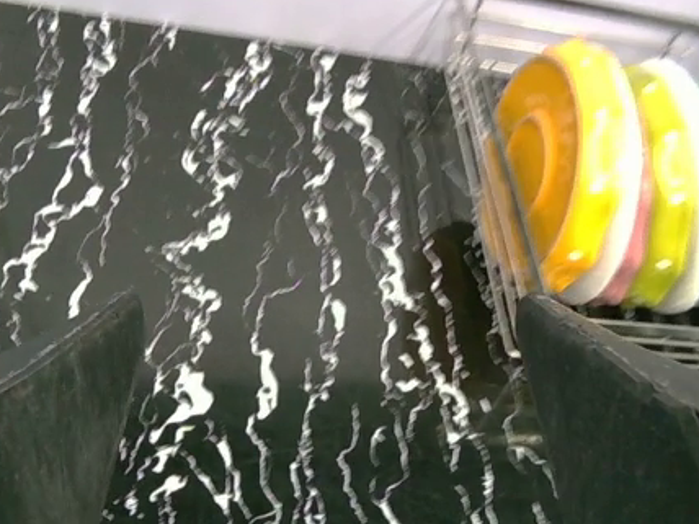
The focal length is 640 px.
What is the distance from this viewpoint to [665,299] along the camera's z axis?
0.477 metres

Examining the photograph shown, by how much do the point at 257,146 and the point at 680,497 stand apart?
54.7 cm

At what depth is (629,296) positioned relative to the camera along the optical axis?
0.478 metres

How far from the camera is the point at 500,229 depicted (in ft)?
1.708

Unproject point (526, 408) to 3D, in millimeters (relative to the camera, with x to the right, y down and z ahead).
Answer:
(139, 115, 504)

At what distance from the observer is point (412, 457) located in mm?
460

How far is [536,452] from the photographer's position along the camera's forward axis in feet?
1.592

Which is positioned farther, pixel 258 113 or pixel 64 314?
pixel 258 113

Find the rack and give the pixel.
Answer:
[476, 105]

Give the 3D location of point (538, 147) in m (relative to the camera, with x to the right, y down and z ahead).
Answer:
(0.140, -0.085, 0.471)

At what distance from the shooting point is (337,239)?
55.5 centimetres

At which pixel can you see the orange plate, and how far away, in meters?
[574, 154], 0.421 meters

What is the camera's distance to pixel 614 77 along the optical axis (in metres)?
0.417

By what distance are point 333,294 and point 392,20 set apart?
0.332 m

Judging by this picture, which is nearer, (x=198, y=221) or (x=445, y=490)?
(x=445, y=490)

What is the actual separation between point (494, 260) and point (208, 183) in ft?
0.838

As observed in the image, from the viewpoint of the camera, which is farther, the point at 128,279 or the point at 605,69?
the point at 128,279

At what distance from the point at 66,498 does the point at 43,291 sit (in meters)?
0.401

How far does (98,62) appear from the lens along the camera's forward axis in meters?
0.611
